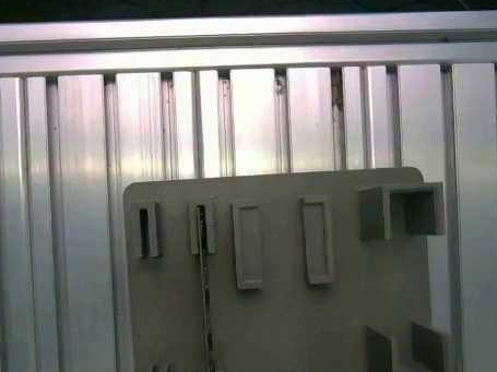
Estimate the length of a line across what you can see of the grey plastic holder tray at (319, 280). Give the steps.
Real size ≈ 20.5 cm
Opposite edges: (131, 317), (428, 299)
Size in the image = √((428 - 131)² + (317 - 299)²) = 298 px
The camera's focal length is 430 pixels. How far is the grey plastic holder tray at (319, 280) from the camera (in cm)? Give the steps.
Depth = focal length · real size / size in the image = 430 · 20.5 / 298 = 29.6 cm
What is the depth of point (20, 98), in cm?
29.8
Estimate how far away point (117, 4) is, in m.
1.136
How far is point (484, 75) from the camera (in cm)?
30.7
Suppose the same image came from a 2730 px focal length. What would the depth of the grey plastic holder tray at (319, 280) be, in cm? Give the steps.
Depth = focal length · real size / size in the image = 2730 · 20.5 / 298 = 187.8 cm
